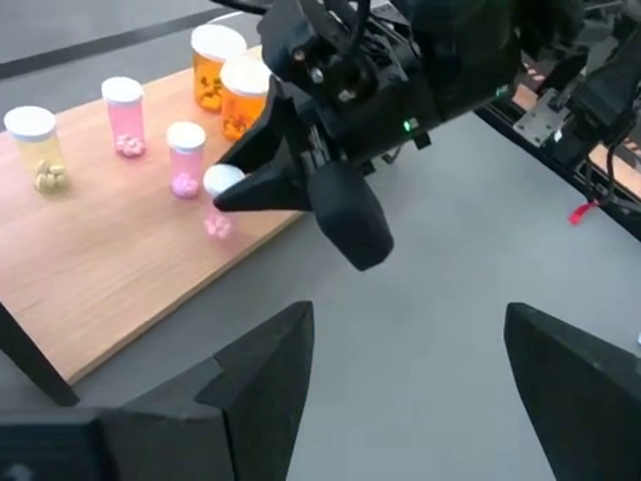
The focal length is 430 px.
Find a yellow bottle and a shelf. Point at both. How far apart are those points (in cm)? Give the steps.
Yellow bottle: pixel (34, 144), depth ≈ 27.9 cm
Shelf: pixel (115, 267), depth ≈ 30.3 cm
Difference across the image ≈ 9.1 cm
Depth difference = 30.3 − 27.9 = 2.4 cm
Distance = √(difference across the image² + depth difference²) = √(9.1² + 2.4²) = 9.4 cm
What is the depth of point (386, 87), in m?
0.241
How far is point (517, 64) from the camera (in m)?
0.251
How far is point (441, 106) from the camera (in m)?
0.257
